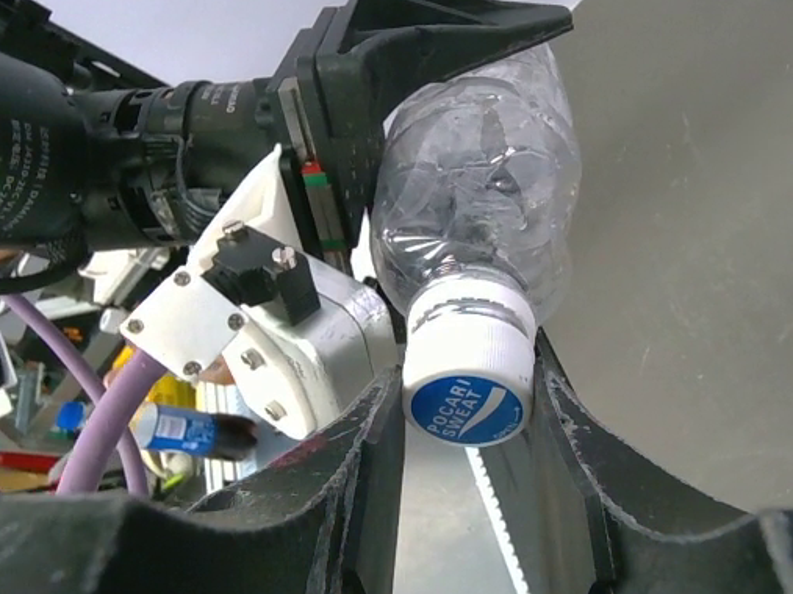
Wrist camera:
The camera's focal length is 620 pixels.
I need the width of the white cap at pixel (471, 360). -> 0.028 m
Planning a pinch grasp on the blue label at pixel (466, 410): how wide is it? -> 0.024 m
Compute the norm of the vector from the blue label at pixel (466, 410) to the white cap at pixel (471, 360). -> 0.013 m
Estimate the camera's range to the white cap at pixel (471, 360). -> 0.126 m
